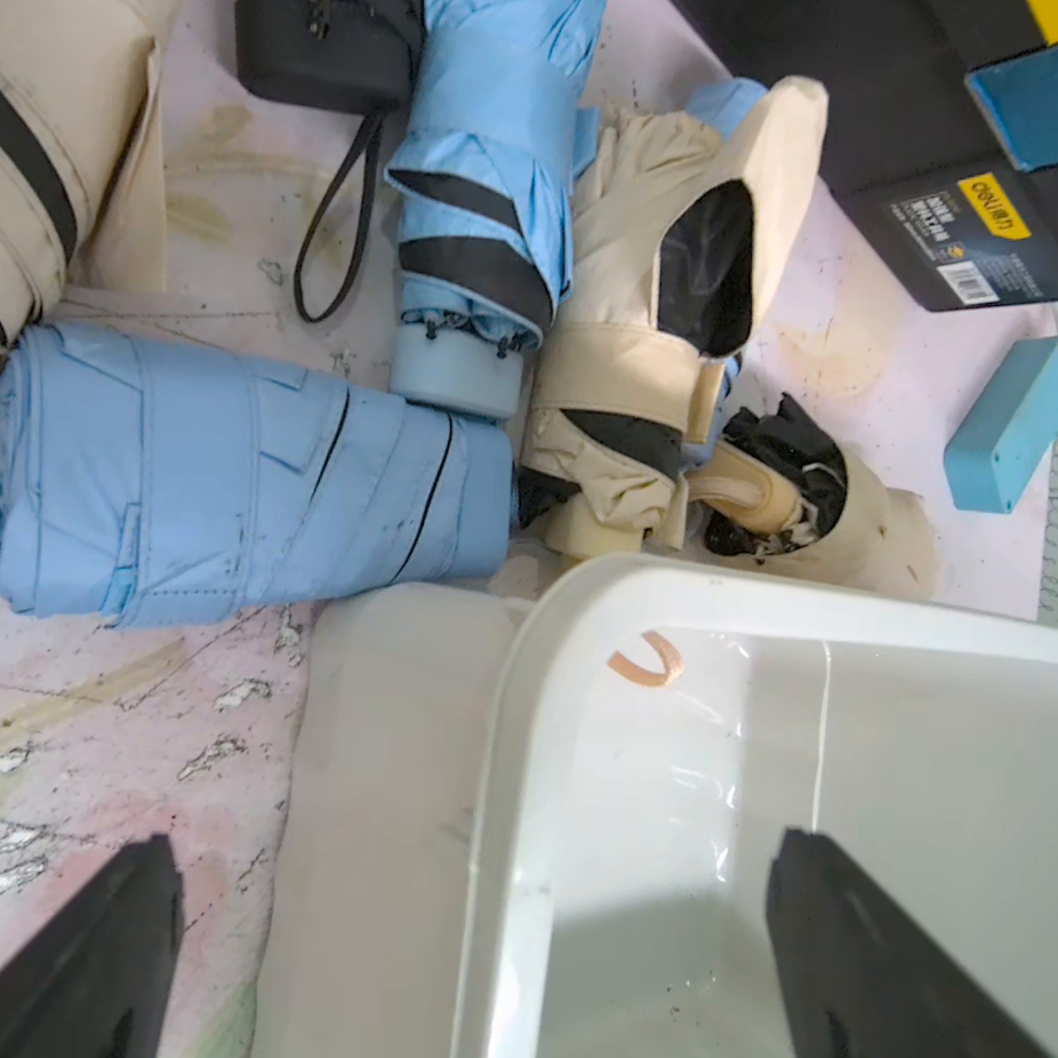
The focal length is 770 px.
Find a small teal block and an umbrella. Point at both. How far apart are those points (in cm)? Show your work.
Small teal block: at (1020, 413), depth ≈ 53.4 cm
Umbrella: at (495, 150), depth ≈ 24.9 cm
Gap in the image plane ≈ 37.8 cm
Depth gap = 53.4 - 24.9 = 28.5 cm
Distance = √(gap in the image plane² + depth gap²) = √(37.8² + 28.5²) = 47.3 cm
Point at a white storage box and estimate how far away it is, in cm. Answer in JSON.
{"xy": [518, 988], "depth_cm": 12.9}
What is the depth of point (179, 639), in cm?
23.9
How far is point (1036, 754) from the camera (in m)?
0.301
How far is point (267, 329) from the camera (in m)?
0.256
